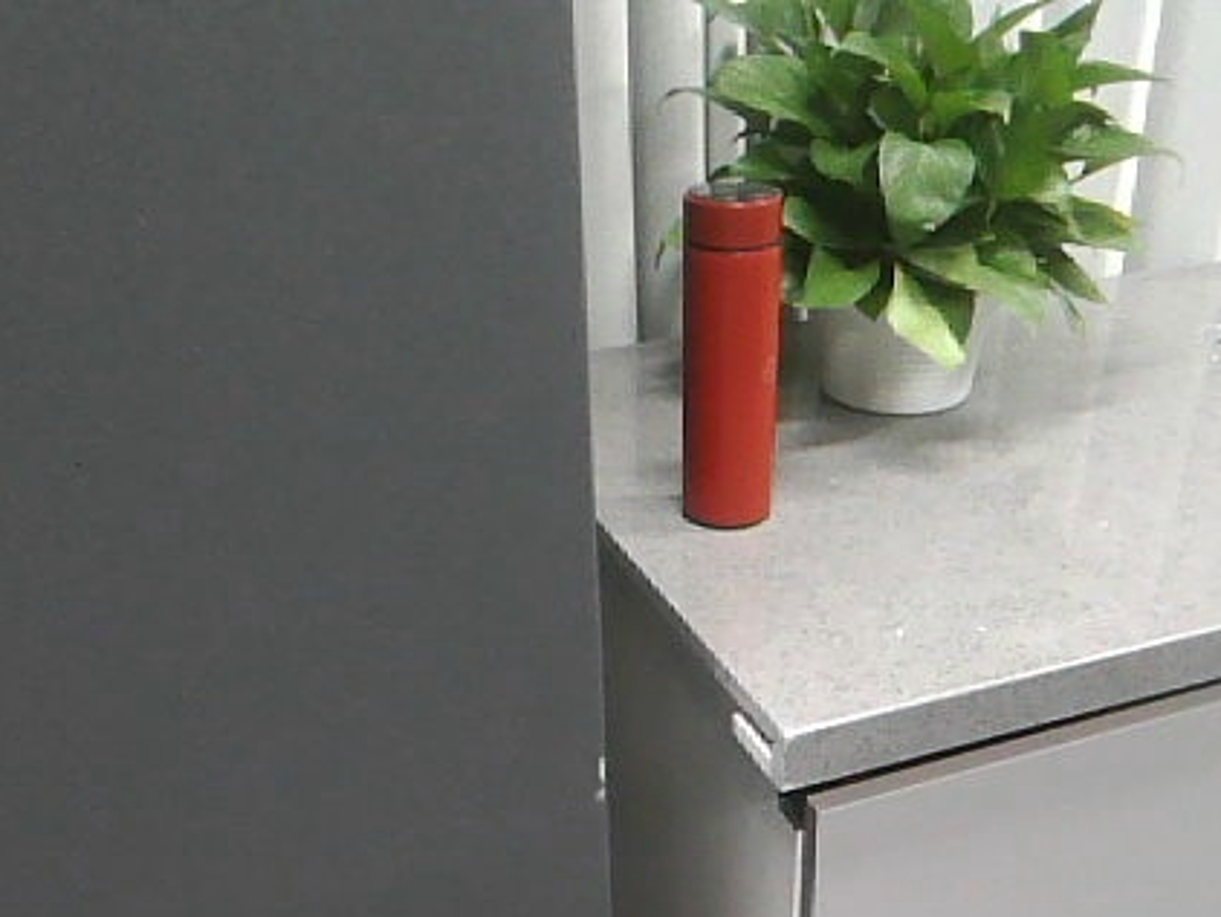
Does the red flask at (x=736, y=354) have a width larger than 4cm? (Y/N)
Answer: Y
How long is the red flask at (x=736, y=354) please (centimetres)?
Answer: 22.7cm
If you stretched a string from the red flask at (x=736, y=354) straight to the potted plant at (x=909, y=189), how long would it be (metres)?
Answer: 0.174m
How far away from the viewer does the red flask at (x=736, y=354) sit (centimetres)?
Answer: 92.1cm
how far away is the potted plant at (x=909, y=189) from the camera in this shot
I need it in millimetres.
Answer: 963mm
